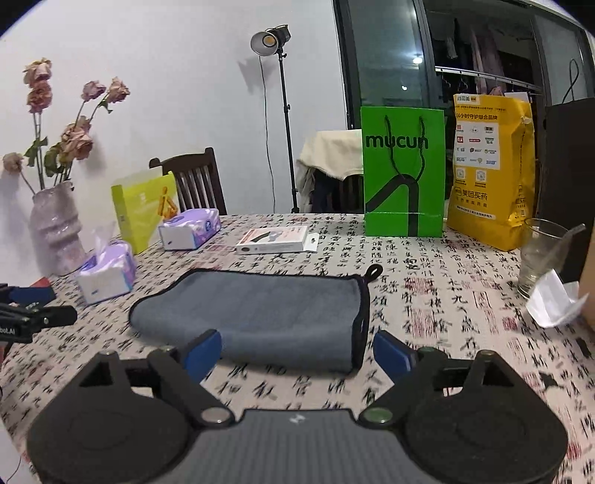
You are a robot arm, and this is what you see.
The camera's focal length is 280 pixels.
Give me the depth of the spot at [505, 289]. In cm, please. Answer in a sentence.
The spot at [505, 289] appears at a camera distance of 33.5 cm.

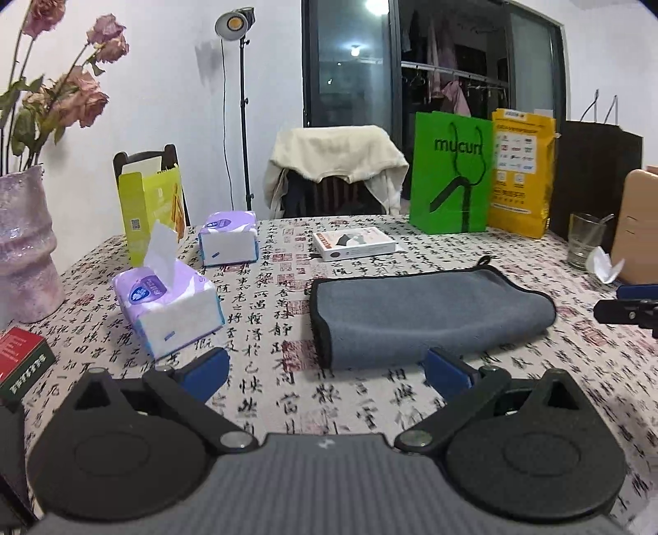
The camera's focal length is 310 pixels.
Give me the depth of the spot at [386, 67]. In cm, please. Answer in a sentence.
The spot at [386, 67] appears at a camera distance of 179.1 cm.

